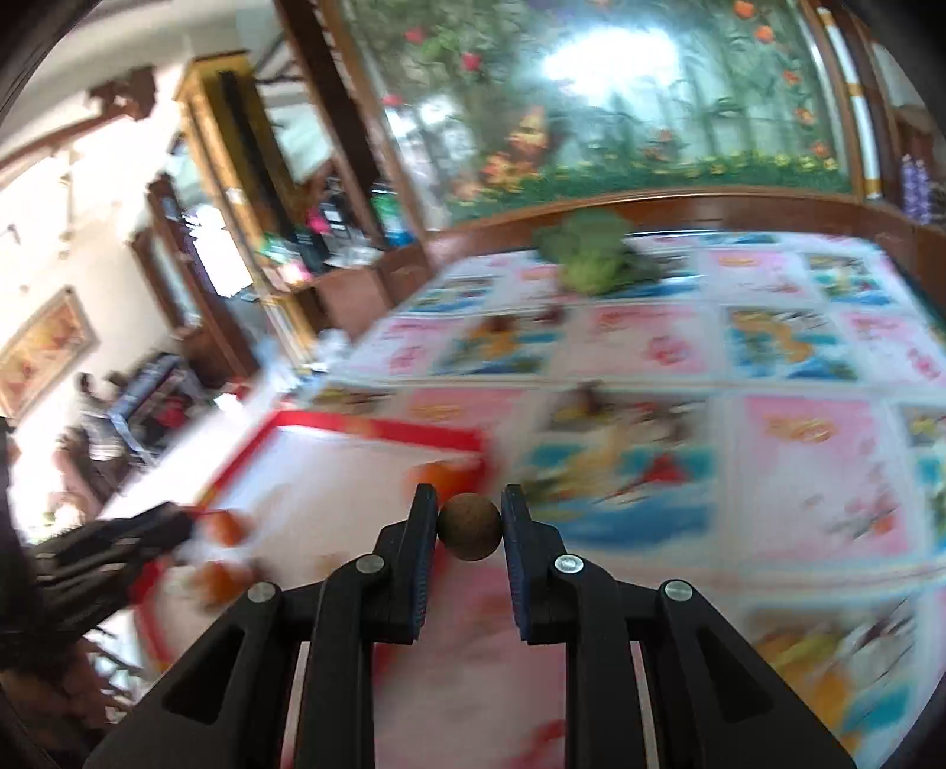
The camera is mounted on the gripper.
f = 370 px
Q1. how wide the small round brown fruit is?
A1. 0.021 m

